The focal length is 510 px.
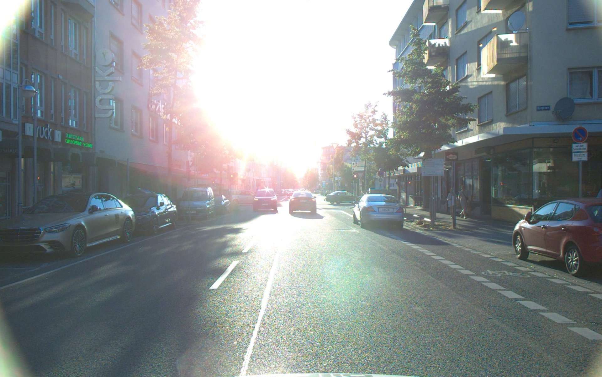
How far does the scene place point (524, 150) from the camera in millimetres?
26216

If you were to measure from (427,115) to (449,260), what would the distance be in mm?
12012

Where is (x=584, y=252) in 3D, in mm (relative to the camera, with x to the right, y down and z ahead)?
(5292, 1213, 9628)

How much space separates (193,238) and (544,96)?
1597cm

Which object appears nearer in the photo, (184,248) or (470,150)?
(184,248)

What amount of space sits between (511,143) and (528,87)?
278 cm

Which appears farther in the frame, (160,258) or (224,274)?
(160,258)

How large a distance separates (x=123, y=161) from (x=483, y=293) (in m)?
23.4

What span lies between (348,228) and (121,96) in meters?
15.3

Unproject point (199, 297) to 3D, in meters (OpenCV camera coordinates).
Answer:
(-1.48, 1.50, 7.09)

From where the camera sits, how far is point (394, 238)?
53.2 feet

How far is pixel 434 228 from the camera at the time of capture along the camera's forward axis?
21.4 metres

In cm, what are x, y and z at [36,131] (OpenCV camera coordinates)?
(-980, -188, 1844)

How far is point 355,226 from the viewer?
21.2m

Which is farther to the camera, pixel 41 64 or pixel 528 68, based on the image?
pixel 528 68

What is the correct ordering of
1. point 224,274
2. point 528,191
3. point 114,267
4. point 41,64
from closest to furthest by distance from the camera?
point 224,274
point 114,267
point 41,64
point 528,191

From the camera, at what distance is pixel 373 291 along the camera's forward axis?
761cm

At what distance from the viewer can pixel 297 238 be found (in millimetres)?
15162

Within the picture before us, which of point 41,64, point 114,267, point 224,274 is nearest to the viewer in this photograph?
point 224,274

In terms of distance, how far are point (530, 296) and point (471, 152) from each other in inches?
922

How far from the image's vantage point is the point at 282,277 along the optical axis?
8612mm

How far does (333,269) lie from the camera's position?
9574 mm

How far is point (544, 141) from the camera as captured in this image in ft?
71.5
